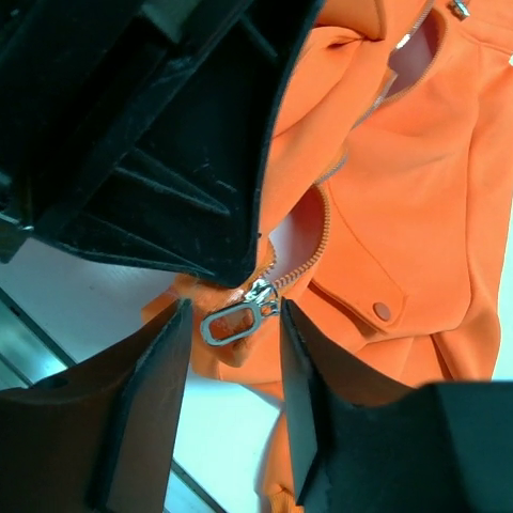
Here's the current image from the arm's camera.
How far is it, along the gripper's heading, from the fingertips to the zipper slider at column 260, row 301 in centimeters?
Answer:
Around 1.0cm.
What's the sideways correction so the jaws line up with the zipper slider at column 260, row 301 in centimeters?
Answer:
Right by 0.9cm.
